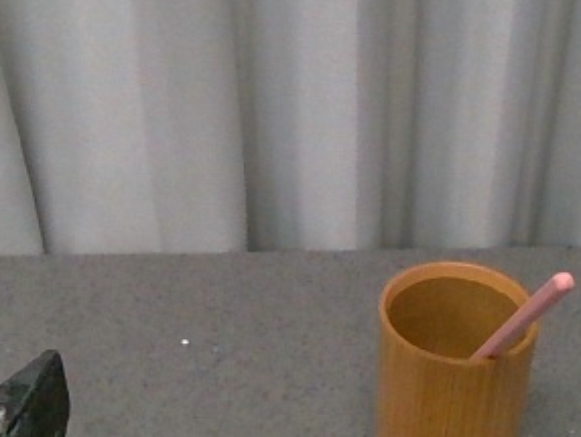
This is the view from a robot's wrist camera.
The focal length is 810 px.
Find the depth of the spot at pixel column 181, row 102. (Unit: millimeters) 605 millimeters
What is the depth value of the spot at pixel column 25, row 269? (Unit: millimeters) 663 millimeters
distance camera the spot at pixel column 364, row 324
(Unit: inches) 23.7 inches
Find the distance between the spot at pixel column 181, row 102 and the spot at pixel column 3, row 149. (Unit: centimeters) 14.8 centimeters
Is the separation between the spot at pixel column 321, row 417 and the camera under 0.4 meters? no
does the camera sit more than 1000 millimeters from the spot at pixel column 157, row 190 no
